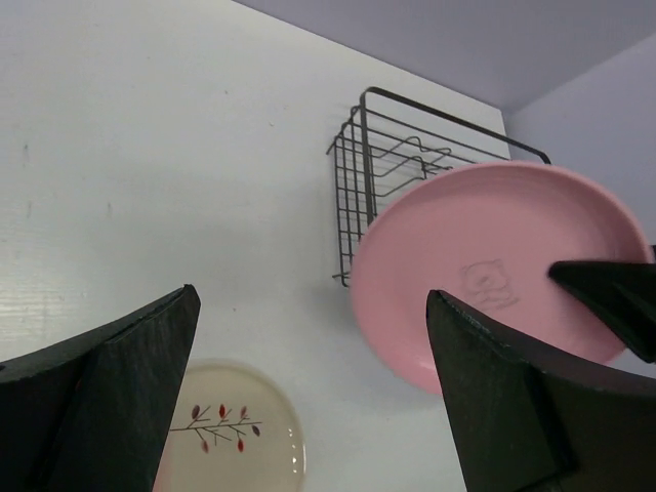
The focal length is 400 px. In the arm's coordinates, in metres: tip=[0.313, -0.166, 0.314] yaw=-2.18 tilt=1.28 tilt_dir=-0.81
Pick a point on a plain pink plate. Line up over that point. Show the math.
Plain pink plate: at (492, 236)
Where the gripper would land: (151, 350)
Gap right in the image: about 0.162 m
Gap up in the image: about 0.070 m
Image right, in the arm's axes = (cos(yaw), sin(yaw)) = (cos(-2.18), sin(-2.18)) = (-0.572, -0.820)
Image up, in the arm's axes = (-sin(yaw), cos(yaw)) = (0.820, -0.572)
Move = gap right * image right + gap up * image up = 0.162 * (-0.572, -0.820) + 0.070 * (0.820, -0.572) = (-0.035, -0.173) m
Goal = tip + move = (0.313, -0.166) + (-0.035, -0.173) = (0.278, -0.339) m
Distance to move = sqrt((-0.035)^2 + (-0.173)^2) = 0.177 m
Already lined up (within 0.02 m)? 0.177 >= 0.02, so no
